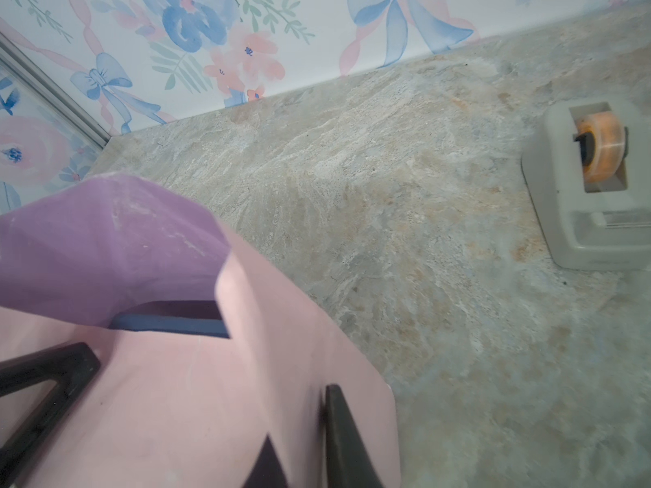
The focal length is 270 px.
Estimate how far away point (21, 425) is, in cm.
11.0
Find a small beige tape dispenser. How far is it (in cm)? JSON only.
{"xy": [584, 158], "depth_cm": 19.5}
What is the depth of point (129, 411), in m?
0.113
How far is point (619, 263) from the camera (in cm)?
18.5
